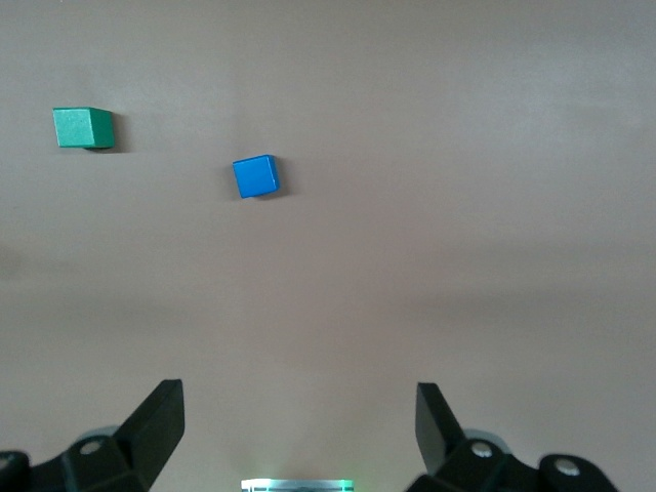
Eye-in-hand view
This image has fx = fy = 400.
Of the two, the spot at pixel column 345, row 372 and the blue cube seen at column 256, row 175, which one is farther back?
The spot at pixel column 345, row 372.
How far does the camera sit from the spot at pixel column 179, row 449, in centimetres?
66.9 centimetres.
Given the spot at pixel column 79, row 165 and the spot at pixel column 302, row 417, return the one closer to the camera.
The spot at pixel column 79, row 165.
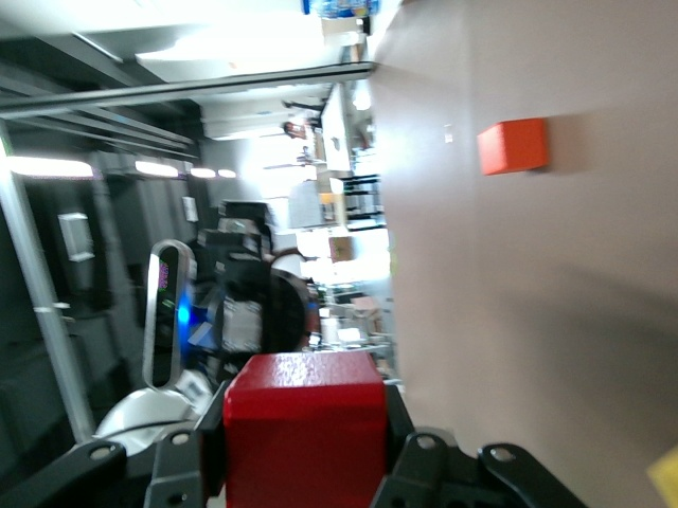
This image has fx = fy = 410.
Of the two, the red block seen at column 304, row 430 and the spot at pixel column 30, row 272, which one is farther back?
The spot at pixel column 30, row 272.
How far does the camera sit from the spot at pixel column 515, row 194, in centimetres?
49.3 centimetres.
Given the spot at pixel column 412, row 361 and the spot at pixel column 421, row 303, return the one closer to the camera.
The spot at pixel column 421, row 303.
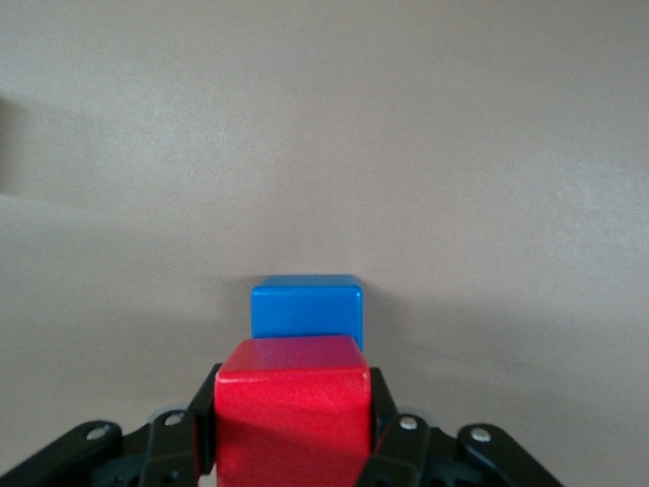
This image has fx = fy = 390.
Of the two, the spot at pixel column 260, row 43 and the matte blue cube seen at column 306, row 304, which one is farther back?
The spot at pixel column 260, row 43.
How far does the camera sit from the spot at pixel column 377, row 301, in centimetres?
21.7 centimetres.
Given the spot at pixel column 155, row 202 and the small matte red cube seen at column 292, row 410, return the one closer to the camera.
The small matte red cube seen at column 292, row 410.
